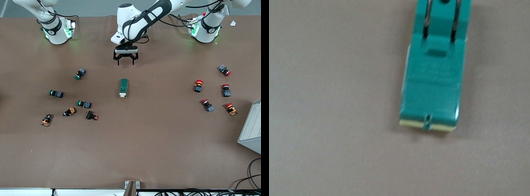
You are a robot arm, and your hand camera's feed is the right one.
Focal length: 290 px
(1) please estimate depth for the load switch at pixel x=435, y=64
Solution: The depth is 22.3 centimeters.
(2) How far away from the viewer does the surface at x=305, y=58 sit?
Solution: That's 26.1 centimeters.
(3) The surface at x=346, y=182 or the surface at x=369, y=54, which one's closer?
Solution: That would be the surface at x=346, y=182.
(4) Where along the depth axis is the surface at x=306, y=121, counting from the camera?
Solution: The surface at x=306, y=121 sits about 24.0 centimeters away.
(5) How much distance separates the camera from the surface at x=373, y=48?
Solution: Roughly 26.3 centimeters from the viewpoint.
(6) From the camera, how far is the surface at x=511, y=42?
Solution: Approximately 26.3 centimeters.
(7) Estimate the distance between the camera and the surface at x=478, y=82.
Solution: It's 24.9 centimeters away.
